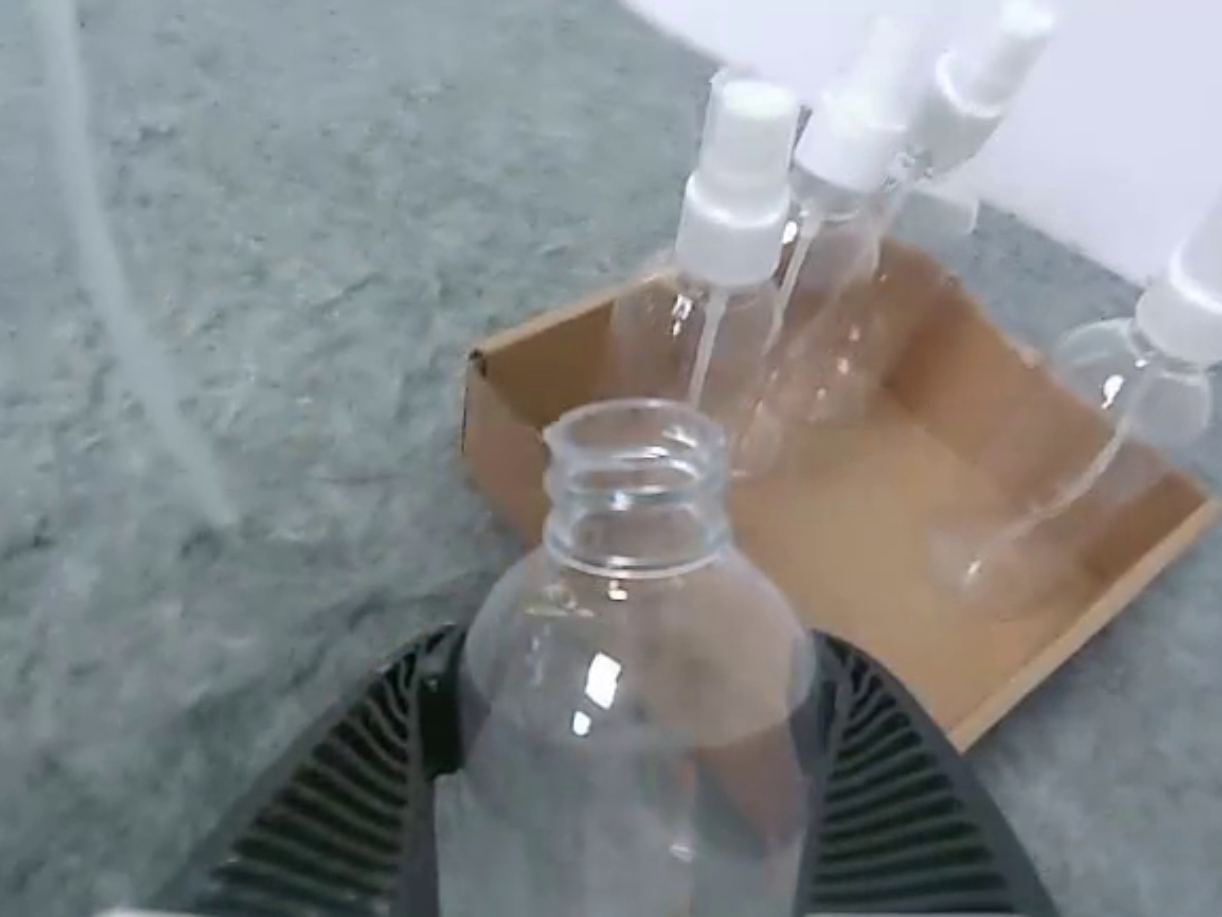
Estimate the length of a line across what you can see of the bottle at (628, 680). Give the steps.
Real span ~ 4.3 cm
Opposite edges: (460, 680), (814, 680)
Span in the image = 814 - 460 = 354 px
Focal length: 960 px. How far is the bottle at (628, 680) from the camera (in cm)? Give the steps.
Depth = focal length * real span / span in the image = 960 * 4.3 / 354 = 11.7 cm
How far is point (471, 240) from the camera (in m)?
0.330
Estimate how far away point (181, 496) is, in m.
0.258
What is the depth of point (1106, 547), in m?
0.275
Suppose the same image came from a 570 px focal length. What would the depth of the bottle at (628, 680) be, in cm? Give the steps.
Depth = focal length * real span / span in the image = 570 * 4.3 / 354 = 6.9 cm
